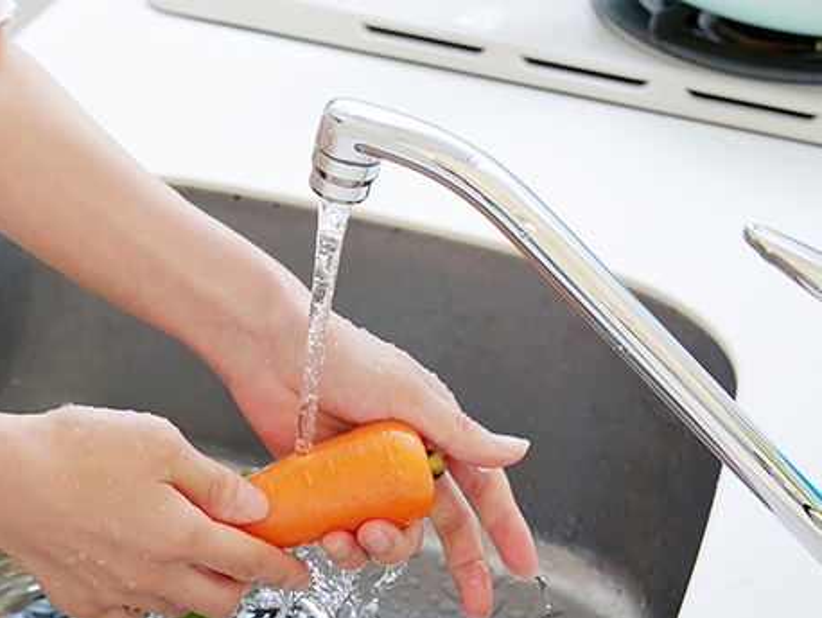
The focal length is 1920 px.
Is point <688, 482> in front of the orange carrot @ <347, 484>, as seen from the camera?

No

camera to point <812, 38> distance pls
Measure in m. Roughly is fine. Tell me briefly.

I'd say 1.19 m.

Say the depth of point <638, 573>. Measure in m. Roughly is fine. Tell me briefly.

Point <638, 573> sits about 1.07 m away.

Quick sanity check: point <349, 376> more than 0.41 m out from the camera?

Yes

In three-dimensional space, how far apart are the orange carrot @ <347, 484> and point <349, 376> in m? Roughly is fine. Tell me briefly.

About 0.06 m, straight-line.

